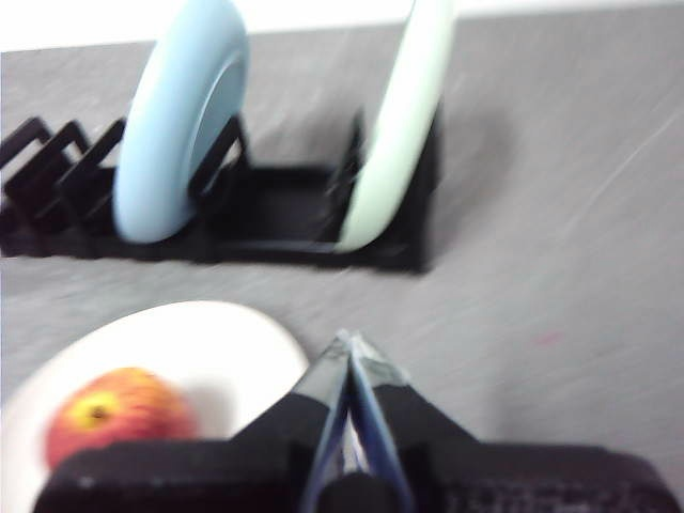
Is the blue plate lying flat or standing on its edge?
Standing on its edge
Estimate how far from the lens the apple at (112, 420) is. (Unit: meters) Digits only.
0.242
Camera-to-point at (486, 440) range? (Unit: meters) Digits only.
0.272
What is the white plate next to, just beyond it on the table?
The white plate is next to the black rack.
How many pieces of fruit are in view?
There is one piece of fruit in view.
